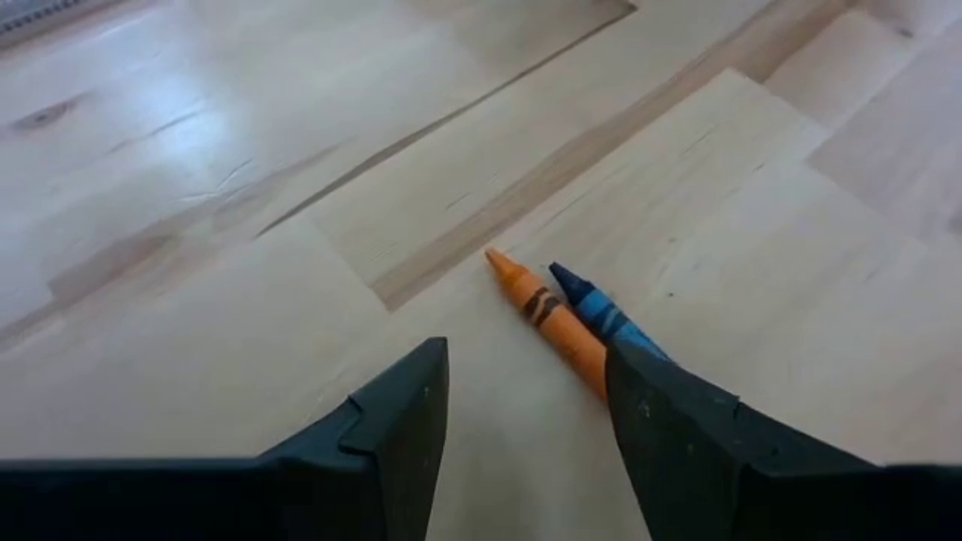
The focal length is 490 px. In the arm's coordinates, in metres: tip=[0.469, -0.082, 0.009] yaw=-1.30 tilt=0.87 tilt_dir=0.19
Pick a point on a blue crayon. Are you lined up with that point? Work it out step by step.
Blue crayon: pixel (598, 313)
Where the gripper would land if lowered vertically: (521, 377)
Offset right in the picture ≈ 0.019 m
Offset up in the picture ≈ 0.016 m
Picture right, in the arm's axes = (cos(yaw), sin(yaw)) = (cos(-1.30), sin(-1.30)) = (0.267, -0.964)
Picture up, in the arm's axes = (-sin(yaw), cos(yaw)) = (0.964, 0.267)
Move = offset right × picture right + offset up × picture up = 0.019 × (0.267, -0.964) + 0.016 × (0.964, 0.267) = (0.020, -0.014) m
New position = tip + move = (0.469, -0.082) + (0.020, -0.014) = (0.489, -0.096) m
Distance to move = √(0.020² + (-0.014)²) = 0.024 m
Lined up (within 0.02 m)? 0.024 ≥ 0.02, so no
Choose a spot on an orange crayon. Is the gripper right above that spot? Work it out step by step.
Orange crayon: pixel (559, 325)
Where the gripper would land if lowered vertically: (521, 377)
Offset right in the picture ≈ 0.008 m
Offset up in the picture ≈ 0.011 m
Picture right, in the arm's axes = (cos(yaw), sin(yaw)) = (cos(-1.30), sin(-1.30)) = (0.267, -0.964)
Picture up, in the arm's axes = (-sin(yaw), cos(yaw)) = (0.964, 0.267)
Move = offset right × picture right + offset up × picture up = 0.008 × (0.267, -0.964) + 0.011 × (0.964, 0.267) = (0.013, -0.005) m
New position = tip + move = (0.469, -0.082) + (0.013, -0.005) = (0.482, -0.087) m
Distance to move = √(0.013² + (-0.005)²) = 0.014 m
Lined up (within 0.02 m)? 0.014 < 0.02, so yes
